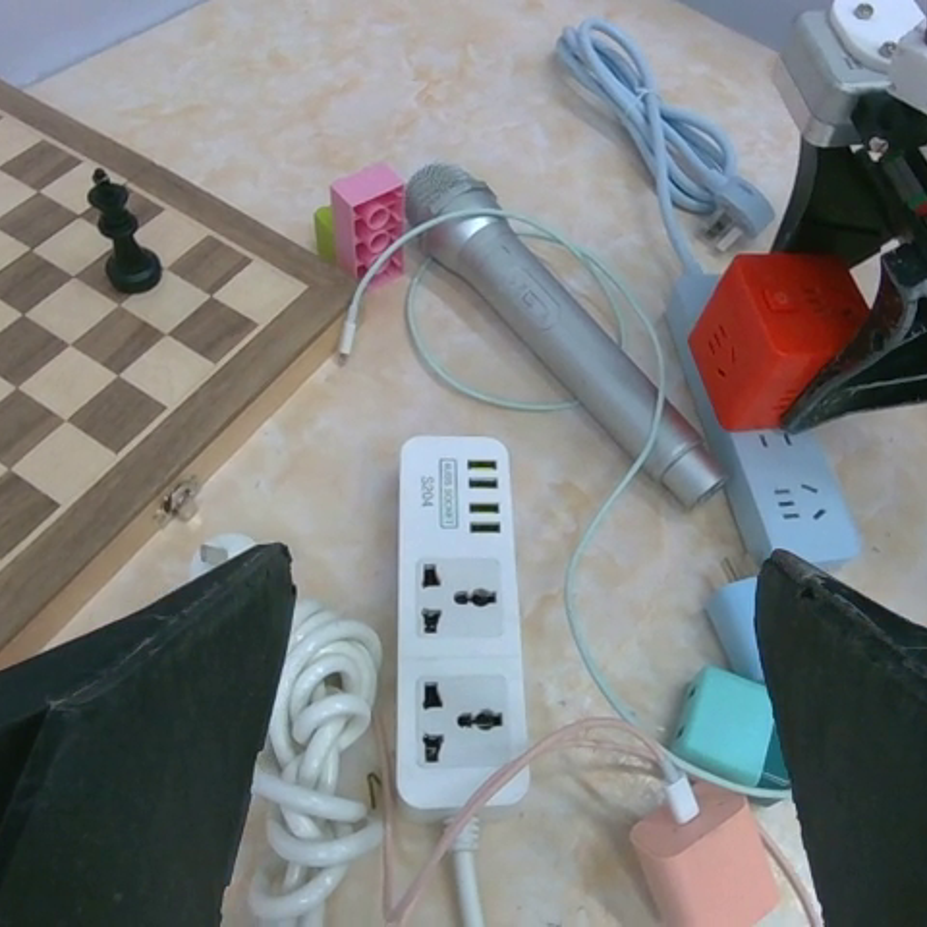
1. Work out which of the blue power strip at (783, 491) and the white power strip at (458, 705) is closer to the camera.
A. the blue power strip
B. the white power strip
B.
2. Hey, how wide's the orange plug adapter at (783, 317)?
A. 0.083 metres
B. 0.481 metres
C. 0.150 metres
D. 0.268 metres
A.
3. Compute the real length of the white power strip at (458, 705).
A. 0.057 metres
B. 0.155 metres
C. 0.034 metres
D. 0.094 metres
B.
